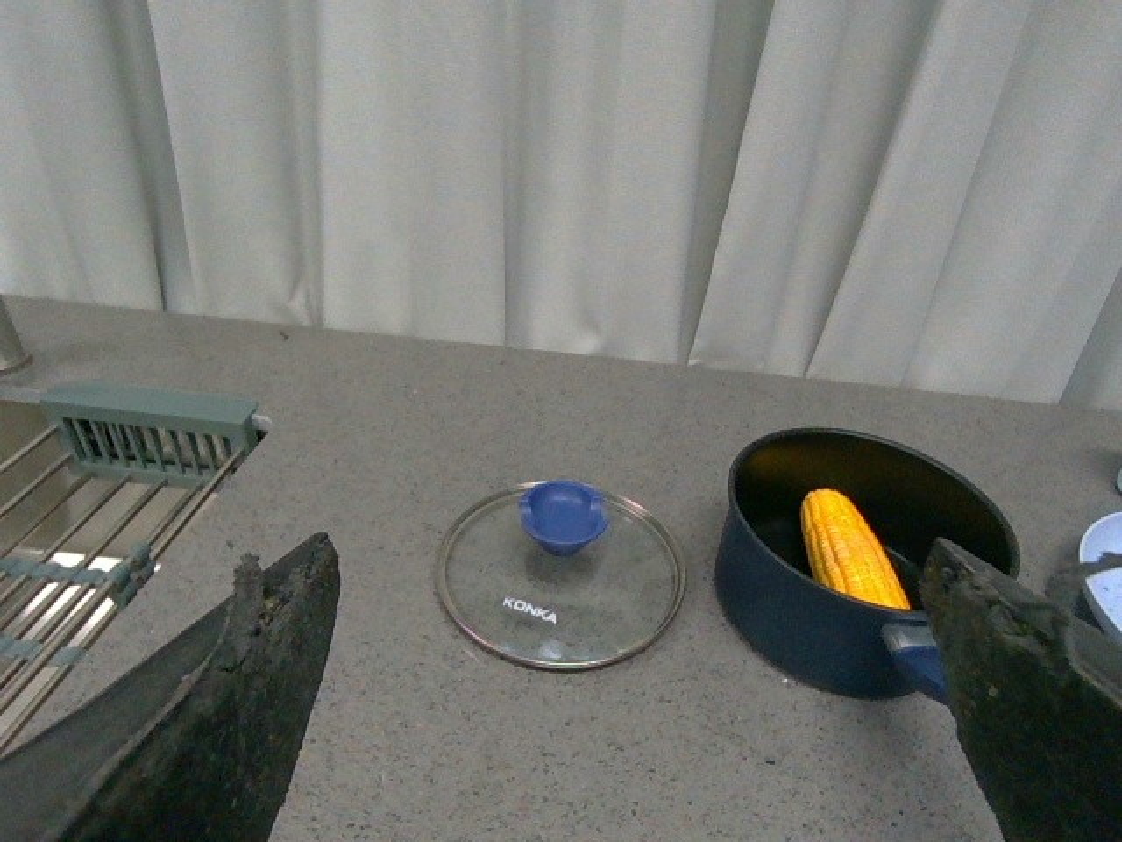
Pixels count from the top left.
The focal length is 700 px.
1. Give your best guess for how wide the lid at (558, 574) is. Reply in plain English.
Close to 16.6 centimeters.
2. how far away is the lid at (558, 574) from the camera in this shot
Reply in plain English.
Somewhere near 47.8 centimeters.
